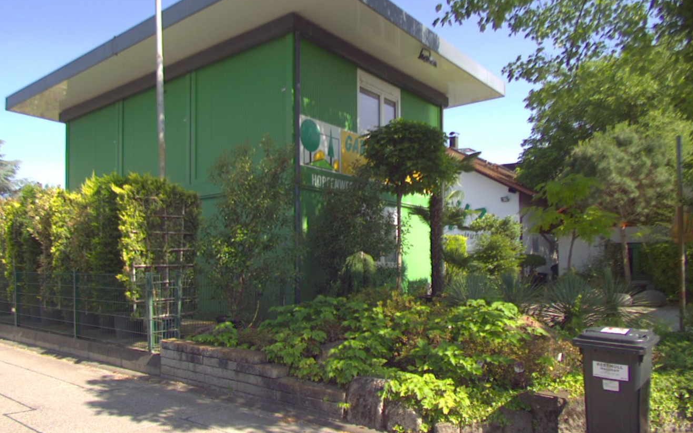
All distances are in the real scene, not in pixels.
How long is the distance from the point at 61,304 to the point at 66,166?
7437 millimetres

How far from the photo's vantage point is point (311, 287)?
9768mm

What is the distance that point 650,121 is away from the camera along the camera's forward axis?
2307cm

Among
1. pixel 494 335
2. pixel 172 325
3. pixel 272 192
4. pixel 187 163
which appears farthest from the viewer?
pixel 187 163

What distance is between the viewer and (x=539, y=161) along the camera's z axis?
27663 mm

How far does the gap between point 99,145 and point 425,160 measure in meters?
9.04

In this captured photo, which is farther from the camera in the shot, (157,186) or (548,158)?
(548,158)

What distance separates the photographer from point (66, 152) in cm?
1481

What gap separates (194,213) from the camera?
26.8 ft

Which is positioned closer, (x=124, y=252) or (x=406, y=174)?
(x=124, y=252)

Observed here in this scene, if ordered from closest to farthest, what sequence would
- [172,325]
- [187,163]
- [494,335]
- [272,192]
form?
[494,335] < [172,325] < [272,192] < [187,163]

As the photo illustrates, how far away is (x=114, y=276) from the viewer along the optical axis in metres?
7.85

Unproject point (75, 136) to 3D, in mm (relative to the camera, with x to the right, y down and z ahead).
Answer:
(-7795, -2272, 14585)

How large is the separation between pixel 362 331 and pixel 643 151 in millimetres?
15085

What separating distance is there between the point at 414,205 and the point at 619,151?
9.79 m

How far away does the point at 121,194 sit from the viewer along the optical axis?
7267 millimetres

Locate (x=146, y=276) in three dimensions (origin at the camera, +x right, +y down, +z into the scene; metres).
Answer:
(-2.81, 0.81, 7.09)

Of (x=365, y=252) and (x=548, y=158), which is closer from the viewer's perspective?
(x=365, y=252)

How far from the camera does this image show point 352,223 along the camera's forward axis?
9.06 meters

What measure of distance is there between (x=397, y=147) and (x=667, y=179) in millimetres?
11839

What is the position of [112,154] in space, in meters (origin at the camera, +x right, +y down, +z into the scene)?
(-6.11, -1.60, 13.34)

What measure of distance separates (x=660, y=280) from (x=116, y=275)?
56.6 feet

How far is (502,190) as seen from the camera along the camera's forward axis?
29238 millimetres
